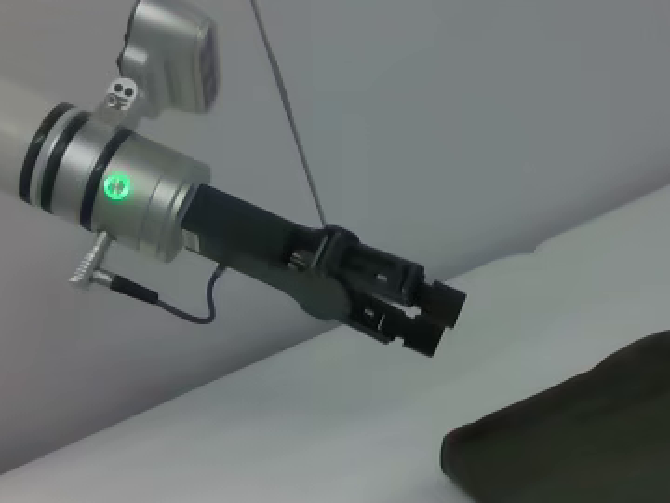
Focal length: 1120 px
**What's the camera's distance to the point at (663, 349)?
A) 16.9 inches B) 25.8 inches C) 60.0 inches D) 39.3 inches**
B) 25.8 inches

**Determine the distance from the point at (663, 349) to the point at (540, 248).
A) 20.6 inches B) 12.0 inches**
B) 12.0 inches

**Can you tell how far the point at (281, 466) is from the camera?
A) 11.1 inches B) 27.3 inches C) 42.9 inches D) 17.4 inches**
B) 27.3 inches

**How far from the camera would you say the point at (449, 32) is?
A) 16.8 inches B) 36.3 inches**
B) 36.3 inches

